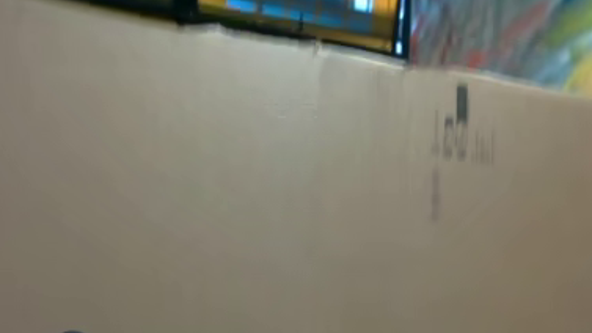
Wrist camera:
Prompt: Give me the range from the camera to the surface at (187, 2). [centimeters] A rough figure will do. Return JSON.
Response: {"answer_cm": 289}

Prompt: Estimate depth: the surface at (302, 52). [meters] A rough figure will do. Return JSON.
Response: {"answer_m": 0.76}

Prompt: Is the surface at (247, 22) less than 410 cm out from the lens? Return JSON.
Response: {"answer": true}

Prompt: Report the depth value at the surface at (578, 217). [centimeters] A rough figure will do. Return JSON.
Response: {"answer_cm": 81}

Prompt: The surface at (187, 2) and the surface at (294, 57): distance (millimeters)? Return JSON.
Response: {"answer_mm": 2343}

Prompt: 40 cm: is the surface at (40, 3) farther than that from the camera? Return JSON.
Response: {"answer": true}

